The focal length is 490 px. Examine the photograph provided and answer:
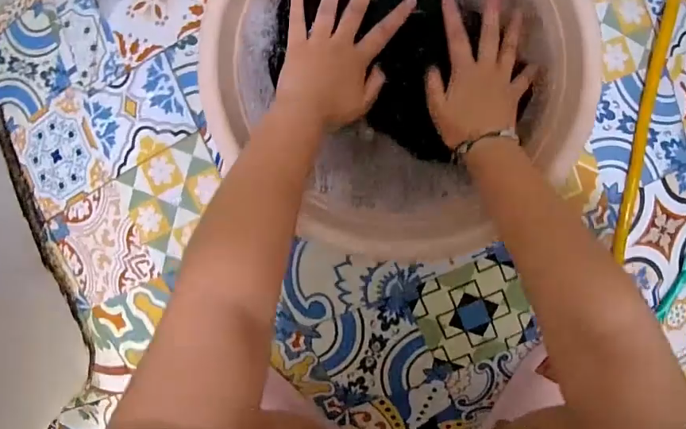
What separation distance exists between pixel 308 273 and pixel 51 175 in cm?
42.0

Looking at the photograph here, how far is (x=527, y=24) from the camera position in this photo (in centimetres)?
46.8

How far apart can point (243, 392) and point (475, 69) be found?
1.159ft

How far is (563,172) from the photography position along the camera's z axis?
0.46m

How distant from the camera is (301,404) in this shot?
67.3cm

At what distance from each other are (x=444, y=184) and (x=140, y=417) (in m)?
0.39

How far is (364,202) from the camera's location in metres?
0.54

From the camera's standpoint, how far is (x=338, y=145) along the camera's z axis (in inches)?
20.20

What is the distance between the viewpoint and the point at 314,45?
45.3 centimetres

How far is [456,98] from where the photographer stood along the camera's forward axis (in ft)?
1.46

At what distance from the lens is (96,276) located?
68.3 centimetres

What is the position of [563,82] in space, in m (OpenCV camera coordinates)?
(0.225, -0.136, 0.454)

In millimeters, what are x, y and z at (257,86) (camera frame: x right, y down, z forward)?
(-91, -134, 498)

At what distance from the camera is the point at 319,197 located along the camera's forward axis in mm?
532

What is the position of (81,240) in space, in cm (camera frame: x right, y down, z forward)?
(-40.0, 3.9, 67.1)
